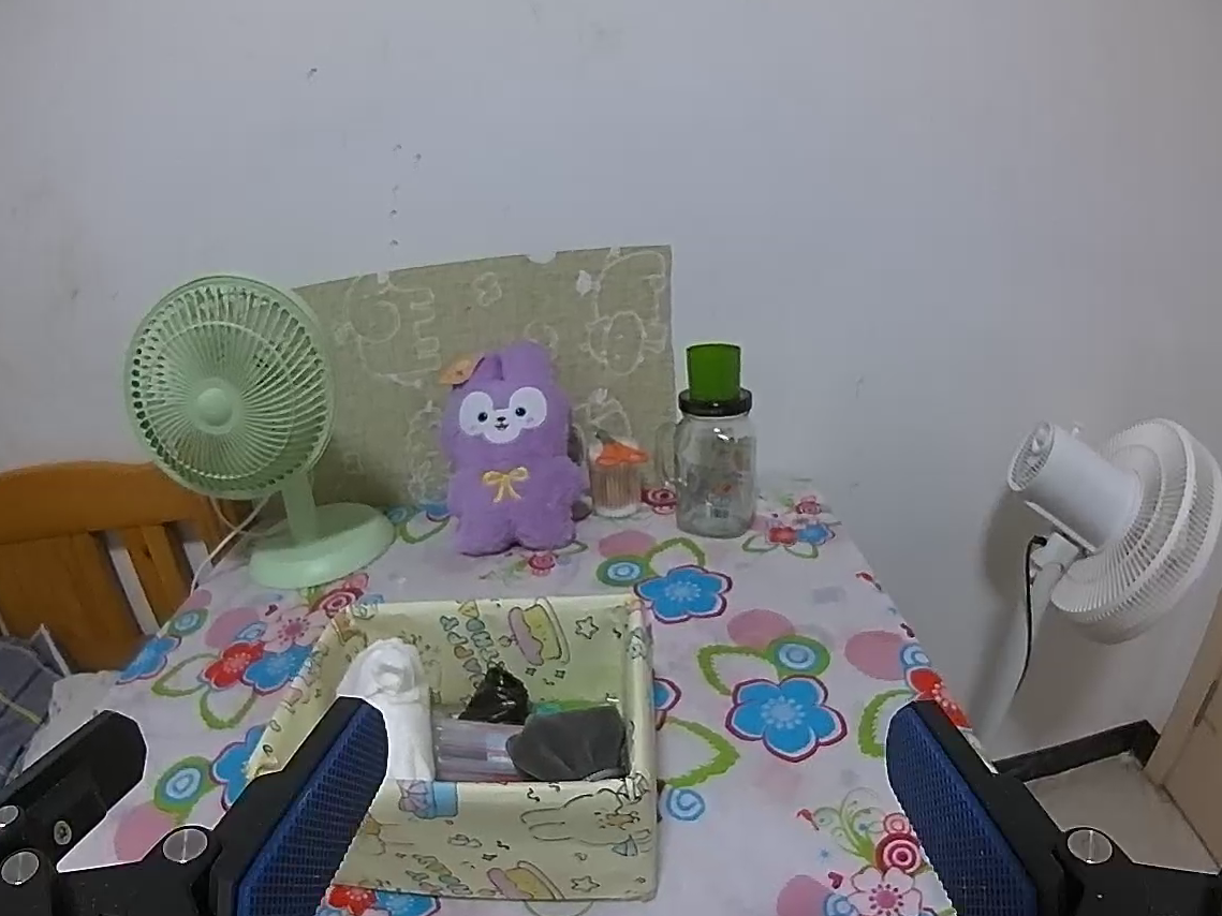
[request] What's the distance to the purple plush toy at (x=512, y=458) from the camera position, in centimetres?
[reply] 63.2 centimetres.
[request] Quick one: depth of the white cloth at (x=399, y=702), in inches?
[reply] 11.7 inches.
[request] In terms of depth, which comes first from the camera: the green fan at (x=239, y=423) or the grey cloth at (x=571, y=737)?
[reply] The grey cloth.
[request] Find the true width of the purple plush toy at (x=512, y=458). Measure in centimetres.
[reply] 12.8 centimetres.
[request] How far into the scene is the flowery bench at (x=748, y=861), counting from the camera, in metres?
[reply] 0.318 metres.
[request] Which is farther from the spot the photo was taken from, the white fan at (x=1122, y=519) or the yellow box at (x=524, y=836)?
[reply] The white fan.
